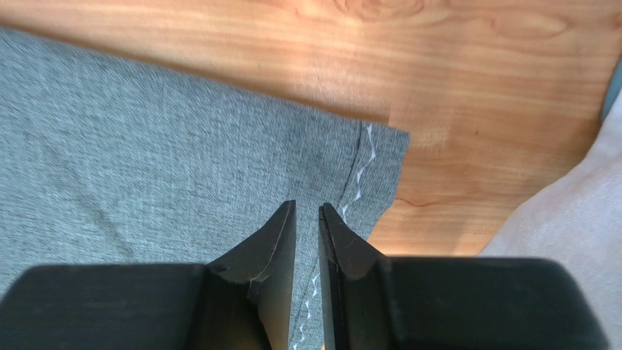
- which nearer the surface at [212, 109] vs the surface at [359, 222]: the surface at [212, 109]
- 3D distance between the surface at [195, 23] and the surface at [359, 222]: 14.5 cm
- the surface at [195, 23] depth: 15.1 cm
- the surface at [389, 227] or the surface at [576, 248] nearer camera: the surface at [576, 248]
- the surface at [490, 24] distance from lens: 16.7 cm
- camera depth of the surface at [612, 172]: 15.9 cm
